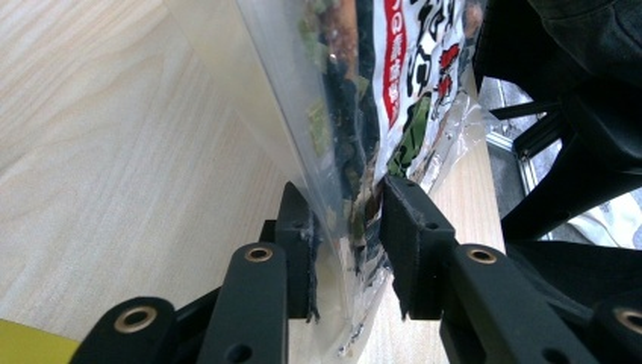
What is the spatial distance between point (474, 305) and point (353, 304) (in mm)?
67

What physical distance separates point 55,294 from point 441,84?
175 mm

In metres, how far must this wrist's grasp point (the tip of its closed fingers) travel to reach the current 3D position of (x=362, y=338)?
0.065

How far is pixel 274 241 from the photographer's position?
0.085 metres

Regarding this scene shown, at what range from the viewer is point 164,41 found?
0.199 meters

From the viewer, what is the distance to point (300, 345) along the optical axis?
4.93 inches

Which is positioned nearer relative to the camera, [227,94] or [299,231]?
[299,231]

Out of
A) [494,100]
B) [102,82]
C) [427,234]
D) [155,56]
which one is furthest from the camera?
[494,100]

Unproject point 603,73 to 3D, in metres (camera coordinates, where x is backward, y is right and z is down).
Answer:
(-0.271, 0.235, -0.090)

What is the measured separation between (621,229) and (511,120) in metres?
0.616

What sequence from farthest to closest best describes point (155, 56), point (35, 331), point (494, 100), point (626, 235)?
point (494, 100) → point (626, 235) → point (155, 56) → point (35, 331)

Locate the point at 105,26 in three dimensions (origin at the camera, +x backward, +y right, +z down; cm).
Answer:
(-19.0, -12.6, -9.1)

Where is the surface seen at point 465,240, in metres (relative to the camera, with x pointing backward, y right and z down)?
(-0.198, 0.087, 0.035)

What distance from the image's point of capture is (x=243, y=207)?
0.161 metres

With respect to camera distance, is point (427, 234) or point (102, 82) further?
point (102, 82)

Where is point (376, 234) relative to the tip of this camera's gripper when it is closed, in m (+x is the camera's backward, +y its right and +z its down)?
(-0.001, 0.010, 0.011)

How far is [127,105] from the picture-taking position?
0.553ft

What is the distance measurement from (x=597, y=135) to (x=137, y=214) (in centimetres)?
32.5

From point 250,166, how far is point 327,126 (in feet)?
0.320

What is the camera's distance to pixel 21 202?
130mm

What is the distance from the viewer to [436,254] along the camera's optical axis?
75mm

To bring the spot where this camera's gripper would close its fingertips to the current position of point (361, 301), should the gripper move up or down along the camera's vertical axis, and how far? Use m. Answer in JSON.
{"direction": "down", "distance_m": 0.039}

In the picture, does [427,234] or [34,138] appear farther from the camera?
[34,138]

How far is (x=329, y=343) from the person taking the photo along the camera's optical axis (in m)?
0.128

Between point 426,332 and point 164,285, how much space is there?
122 mm

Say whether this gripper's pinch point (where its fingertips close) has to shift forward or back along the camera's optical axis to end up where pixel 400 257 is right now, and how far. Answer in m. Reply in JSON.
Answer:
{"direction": "back", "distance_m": 0.028}

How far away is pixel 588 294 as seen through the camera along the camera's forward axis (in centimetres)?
31.2
